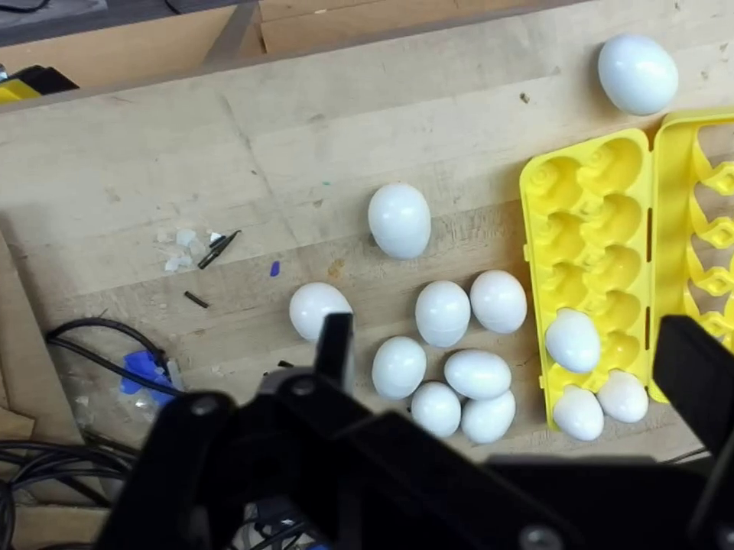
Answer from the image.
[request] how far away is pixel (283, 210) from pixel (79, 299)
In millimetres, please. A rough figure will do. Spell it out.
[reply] One hundred sixty-nine millimetres
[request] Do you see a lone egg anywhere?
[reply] Yes
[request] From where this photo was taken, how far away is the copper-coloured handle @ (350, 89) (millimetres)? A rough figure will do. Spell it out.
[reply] No copper-coloured handle in this image
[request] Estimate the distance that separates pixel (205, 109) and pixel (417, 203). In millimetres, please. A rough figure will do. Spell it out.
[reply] One hundred fifty-seven millimetres
